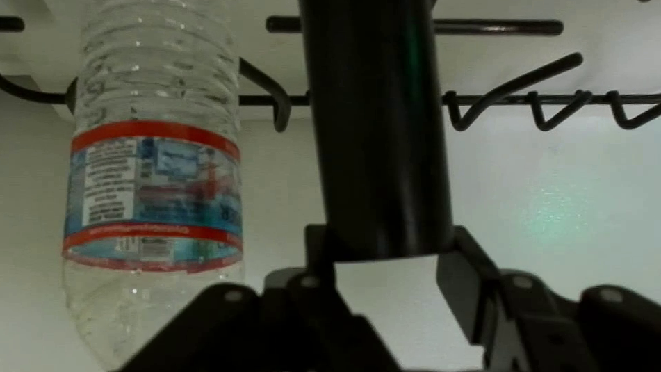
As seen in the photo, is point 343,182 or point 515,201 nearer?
point 343,182

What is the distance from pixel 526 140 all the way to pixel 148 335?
1.081 ft

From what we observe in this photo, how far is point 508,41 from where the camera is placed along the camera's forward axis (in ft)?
0.965

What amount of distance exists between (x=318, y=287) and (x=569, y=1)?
222 millimetres

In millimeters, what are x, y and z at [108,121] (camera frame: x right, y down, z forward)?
(-74, -22, 166)

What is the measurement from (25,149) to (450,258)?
315 mm

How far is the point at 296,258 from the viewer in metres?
0.355

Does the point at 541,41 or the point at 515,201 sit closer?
the point at 541,41

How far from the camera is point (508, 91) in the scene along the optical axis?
29.0cm

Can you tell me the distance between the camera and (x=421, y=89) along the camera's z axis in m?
0.149

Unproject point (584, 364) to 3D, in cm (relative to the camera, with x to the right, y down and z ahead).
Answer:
(4.4, 3.1, 9.2)

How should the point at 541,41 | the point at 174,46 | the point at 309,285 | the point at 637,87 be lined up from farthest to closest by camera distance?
the point at 637,87 > the point at 541,41 > the point at 174,46 > the point at 309,285

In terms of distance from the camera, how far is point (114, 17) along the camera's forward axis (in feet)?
0.595

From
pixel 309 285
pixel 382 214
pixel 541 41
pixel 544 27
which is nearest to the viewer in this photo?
pixel 309 285

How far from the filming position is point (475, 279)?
0.137 metres

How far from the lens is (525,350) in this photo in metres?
0.095

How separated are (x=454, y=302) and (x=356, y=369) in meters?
0.074

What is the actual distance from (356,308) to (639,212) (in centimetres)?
22.5

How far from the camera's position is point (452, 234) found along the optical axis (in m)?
0.153

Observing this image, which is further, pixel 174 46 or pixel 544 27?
pixel 544 27

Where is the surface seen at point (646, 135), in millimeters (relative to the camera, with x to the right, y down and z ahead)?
(243, -39, 416)

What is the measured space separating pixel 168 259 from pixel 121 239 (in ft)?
0.052

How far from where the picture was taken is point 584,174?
1.322 ft
